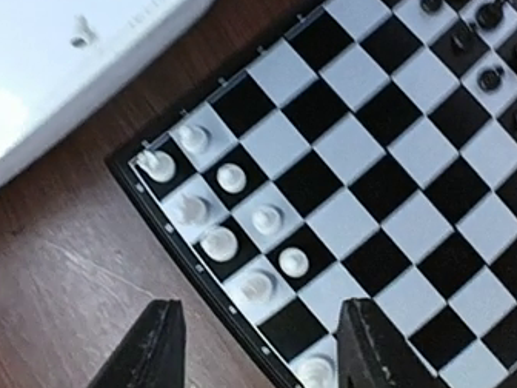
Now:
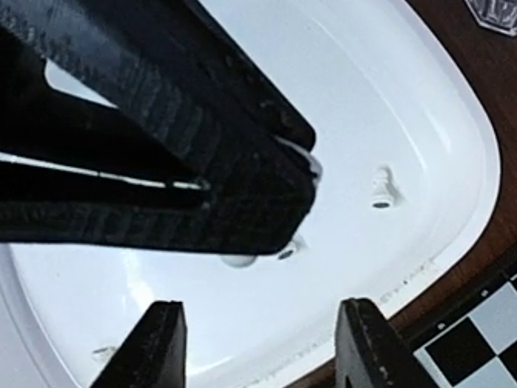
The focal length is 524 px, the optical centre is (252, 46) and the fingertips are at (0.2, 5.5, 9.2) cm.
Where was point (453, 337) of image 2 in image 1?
[234, 93]
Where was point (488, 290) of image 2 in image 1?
[263, 45]
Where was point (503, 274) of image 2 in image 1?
[277, 32]
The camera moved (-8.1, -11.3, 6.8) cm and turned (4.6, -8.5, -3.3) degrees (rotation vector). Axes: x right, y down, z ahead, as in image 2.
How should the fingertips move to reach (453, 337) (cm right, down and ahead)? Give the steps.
Same point in image 1: (234, 93)
Lens distortion: too large to triangulate
Depth ≈ 25.5 cm
Right of the camera ≈ 11.6 cm
Down from the camera ≈ 16.8 cm
Offset = (right, down, depth) − fingertips = (11.6, 16.8, 25.5) − (0.2, 5.5, 9.2) = (11.4, 11.3, 16.3) cm
Between the fingers? no
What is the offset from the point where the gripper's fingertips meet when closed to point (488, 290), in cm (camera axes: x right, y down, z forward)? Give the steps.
Same point in image 1: (263, 45)
Lens distortion: too large to triangulate
Depth ≈ 26.2 cm
Right of the camera ≈ 13.8 cm
Down from the camera ≈ 14.2 cm
Offset = (right, down, depth) − fingertips = (13.8, 14.2, 26.2) − (0.2, 5.5, 9.2) = (13.6, 8.7, 17.0) cm
Between the fingers? no
